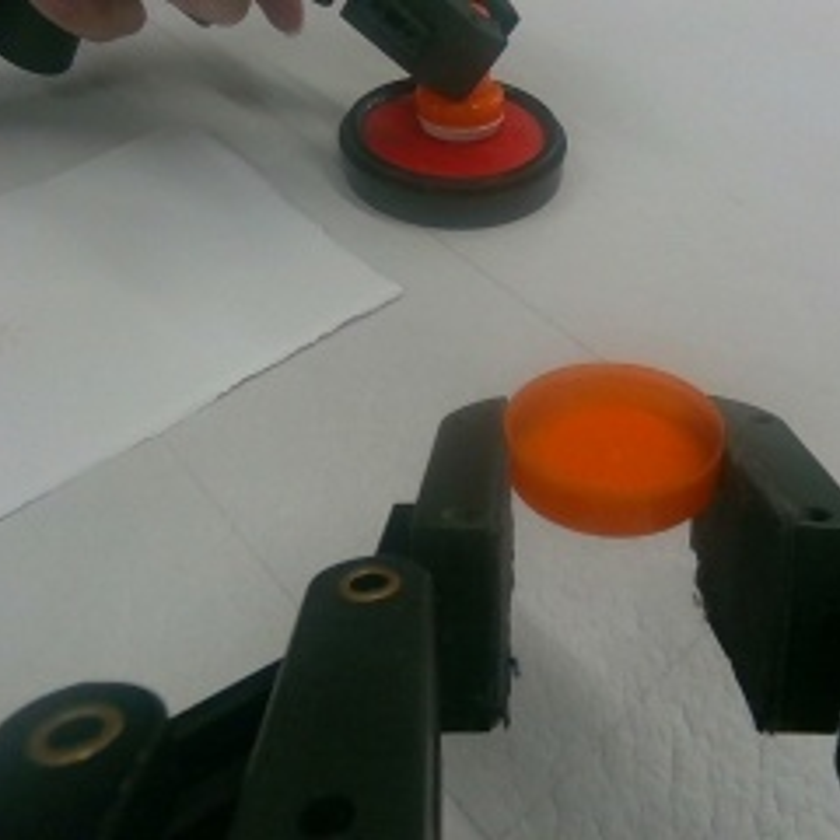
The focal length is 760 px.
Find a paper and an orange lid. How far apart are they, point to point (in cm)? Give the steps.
Paper: pixel (29, 327), depth ≈ 18.0 cm
Orange lid: pixel (614, 428), depth ≈ 8.8 cm
Gap across the image ≈ 13.2 cm
Depth gap = 18.0 - 8.8 = 9.2 cm
Distance = sqrt(gap across the image^2 + depth gap^2) = sqrt(13.2^2 + 9.2^2) = 16.1 cm
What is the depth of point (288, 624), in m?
0.137
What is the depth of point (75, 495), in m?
0.151
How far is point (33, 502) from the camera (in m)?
0.150
